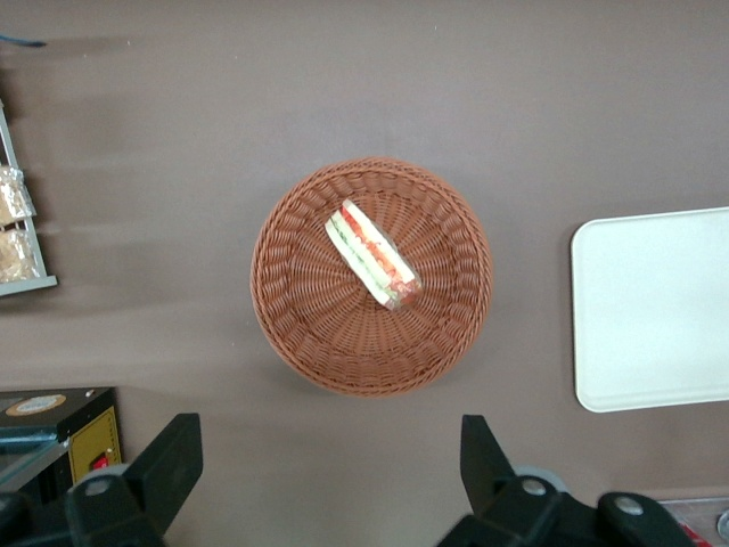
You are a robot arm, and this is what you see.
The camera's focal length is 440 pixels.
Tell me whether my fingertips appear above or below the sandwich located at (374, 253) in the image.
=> The fingertips appear below the sandwich located at (374, 253) in the image.
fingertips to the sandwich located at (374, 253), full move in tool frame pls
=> About 0.8 in right, 1.0 in up and 13.0 in forward.
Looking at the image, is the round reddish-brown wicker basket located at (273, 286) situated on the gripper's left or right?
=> For the round reddish-brown wicker basket located at (273, 286), it's left.
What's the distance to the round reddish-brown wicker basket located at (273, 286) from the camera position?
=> It's about 22.0 in away.
